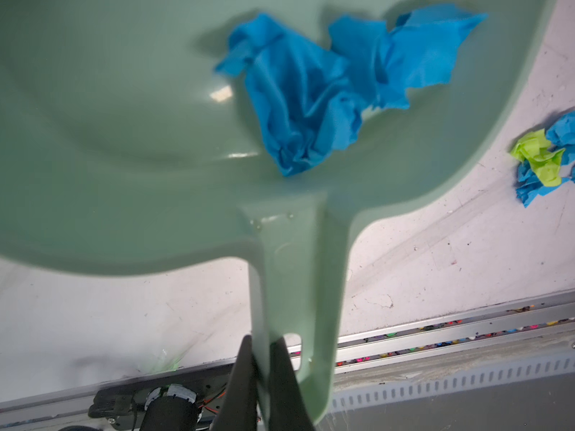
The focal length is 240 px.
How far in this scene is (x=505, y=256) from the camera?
25.9 centimetres

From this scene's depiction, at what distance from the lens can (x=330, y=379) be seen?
0.089m

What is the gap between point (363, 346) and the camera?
0.299 meters

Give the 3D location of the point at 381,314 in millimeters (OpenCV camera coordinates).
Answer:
(100, 100, 276)

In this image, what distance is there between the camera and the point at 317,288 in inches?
3.17

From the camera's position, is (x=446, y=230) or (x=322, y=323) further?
(x=446, y=230)

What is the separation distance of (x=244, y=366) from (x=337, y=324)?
32 mm

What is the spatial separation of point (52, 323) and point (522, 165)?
473mm

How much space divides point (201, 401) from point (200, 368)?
0.035 m

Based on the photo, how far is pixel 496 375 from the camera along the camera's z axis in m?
0.333

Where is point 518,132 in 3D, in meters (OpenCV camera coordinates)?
(0.182, -0.062, 0.211)

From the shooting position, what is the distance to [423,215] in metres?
0.232

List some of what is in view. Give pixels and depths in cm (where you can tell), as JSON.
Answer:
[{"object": "aluminium rail", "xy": [467, 328], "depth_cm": 30.0}, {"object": "worktop", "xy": [449, 242], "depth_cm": 24.7}, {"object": "dustpan", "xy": [75, 111]}]

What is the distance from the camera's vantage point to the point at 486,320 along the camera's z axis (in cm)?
29.8

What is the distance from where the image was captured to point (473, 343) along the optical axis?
0.314 meters

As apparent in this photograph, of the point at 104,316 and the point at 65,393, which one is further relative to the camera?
the point at 65,393

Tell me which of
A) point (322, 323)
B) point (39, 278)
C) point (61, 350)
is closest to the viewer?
point (322, 323)

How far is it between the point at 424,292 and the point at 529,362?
185 mm
